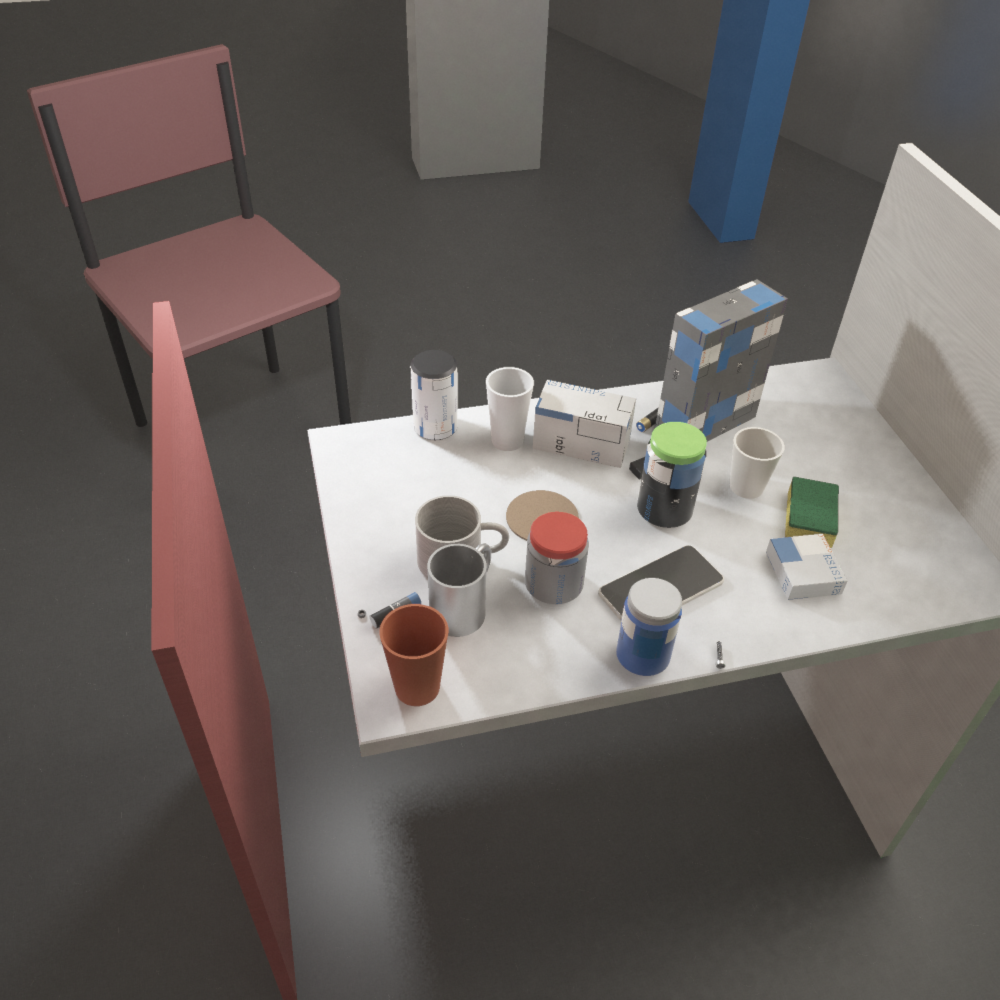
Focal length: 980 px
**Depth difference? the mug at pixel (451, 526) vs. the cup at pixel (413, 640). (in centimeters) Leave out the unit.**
17

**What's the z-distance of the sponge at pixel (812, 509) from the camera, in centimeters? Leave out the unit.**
132

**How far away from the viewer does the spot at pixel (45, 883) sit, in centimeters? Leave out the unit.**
166

